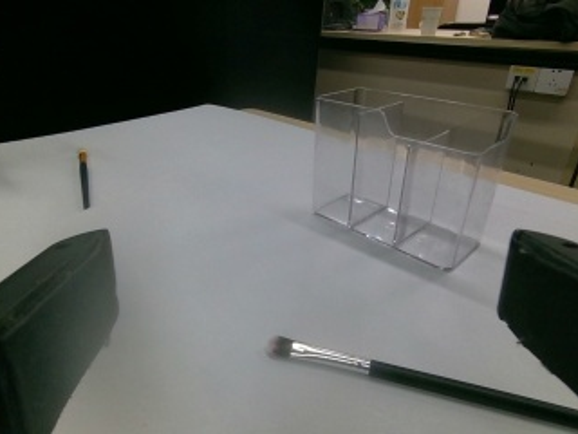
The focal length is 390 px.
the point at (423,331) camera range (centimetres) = 22
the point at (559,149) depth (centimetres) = 132
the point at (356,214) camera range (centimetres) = 31
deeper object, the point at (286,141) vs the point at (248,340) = point at (286,141)
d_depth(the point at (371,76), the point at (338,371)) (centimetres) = 146
